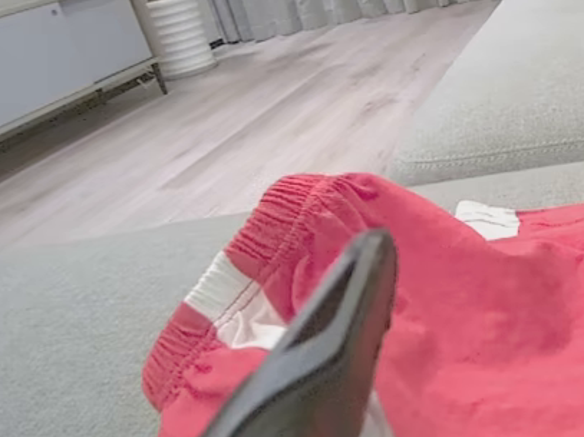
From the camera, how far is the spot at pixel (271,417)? 3.1 in
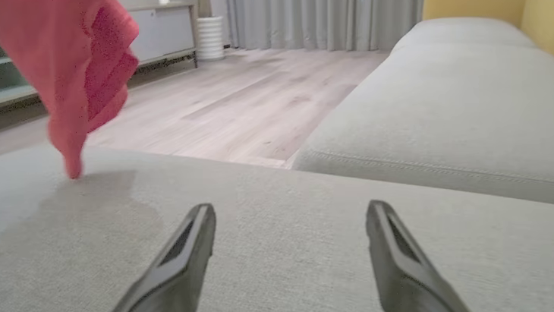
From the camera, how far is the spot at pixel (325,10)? 144.9 in
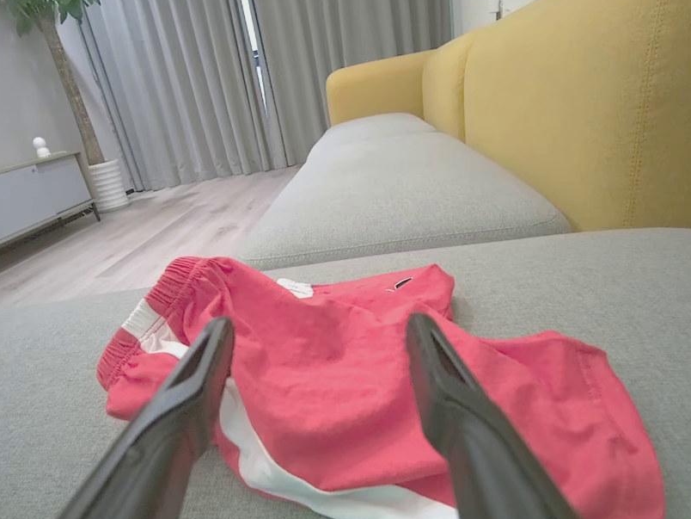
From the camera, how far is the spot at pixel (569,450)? 7.7 in
